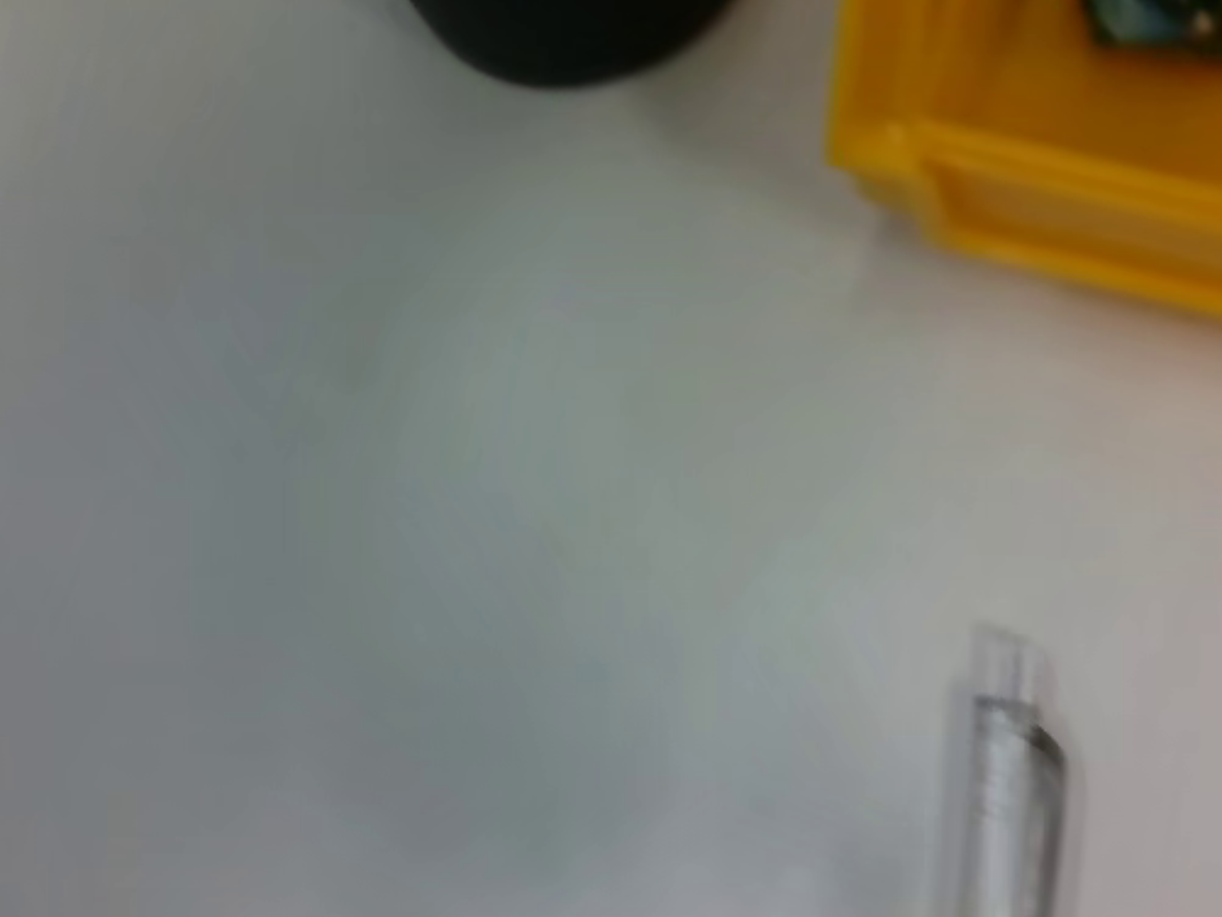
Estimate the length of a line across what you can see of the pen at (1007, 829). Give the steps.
True size ≈ 1.5 cm
Opposite edges: (968, 826), (1060, 833)
Size in pixels = √((1060 - 968)² + (833 - 826)²) = 92 px
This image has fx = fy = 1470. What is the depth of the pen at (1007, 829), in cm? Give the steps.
Depth = focal length × true size / size in pixels = 1470 × 1.5 / 92 = 24.0 cm
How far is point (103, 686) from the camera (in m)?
0.301
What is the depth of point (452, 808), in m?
0.279
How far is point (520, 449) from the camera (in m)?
0.289
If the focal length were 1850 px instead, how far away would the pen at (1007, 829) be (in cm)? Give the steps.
Depth = focal length × true size / size in pixels = 1850 × 1.5 / 92 = 30.2 cm
